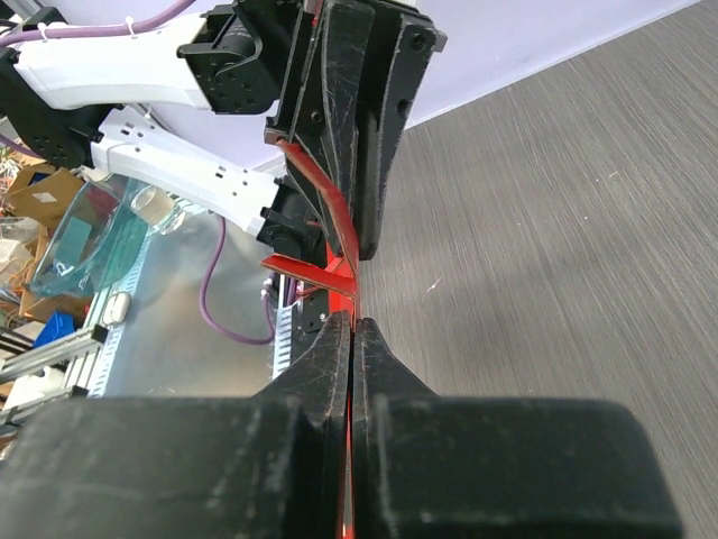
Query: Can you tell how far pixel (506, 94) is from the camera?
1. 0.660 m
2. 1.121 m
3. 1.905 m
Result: 1
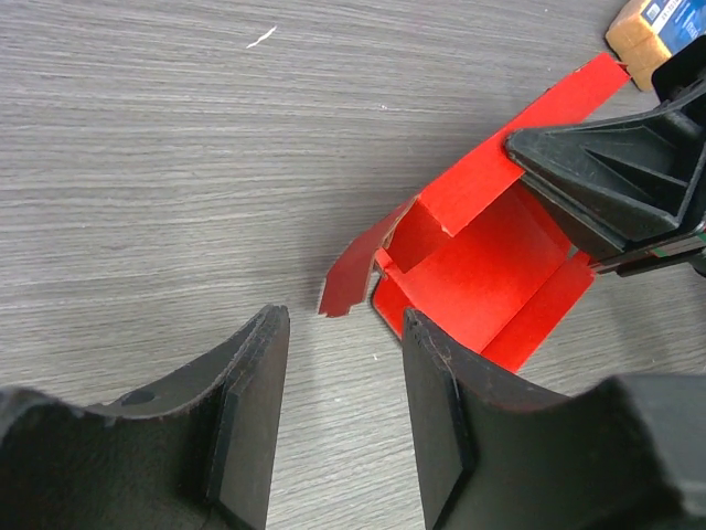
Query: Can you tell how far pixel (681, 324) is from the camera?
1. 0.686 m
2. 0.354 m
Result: 2
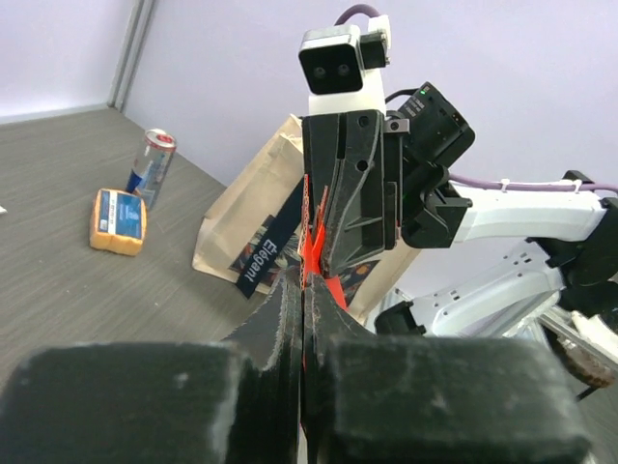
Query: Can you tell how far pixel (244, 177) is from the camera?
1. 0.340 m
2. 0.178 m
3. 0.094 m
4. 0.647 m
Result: 4
